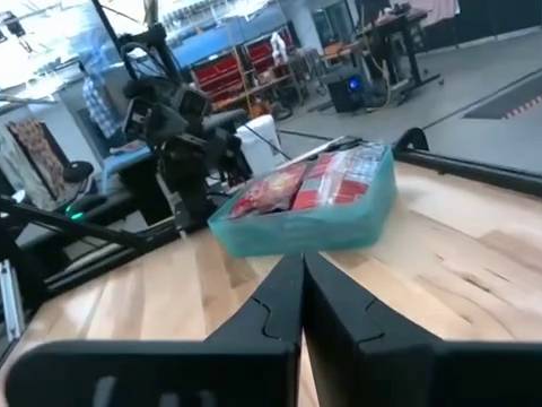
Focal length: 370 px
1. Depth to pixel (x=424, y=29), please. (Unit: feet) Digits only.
18
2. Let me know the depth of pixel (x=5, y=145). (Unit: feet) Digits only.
15
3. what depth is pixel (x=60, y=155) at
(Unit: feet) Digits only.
17
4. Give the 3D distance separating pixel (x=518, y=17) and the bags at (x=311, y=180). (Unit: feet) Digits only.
21
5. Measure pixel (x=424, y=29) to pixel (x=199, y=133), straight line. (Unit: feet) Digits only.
20
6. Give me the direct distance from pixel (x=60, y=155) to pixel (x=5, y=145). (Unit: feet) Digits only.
2
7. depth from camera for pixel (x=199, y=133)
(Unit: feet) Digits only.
2
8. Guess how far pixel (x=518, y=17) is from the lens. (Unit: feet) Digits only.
17
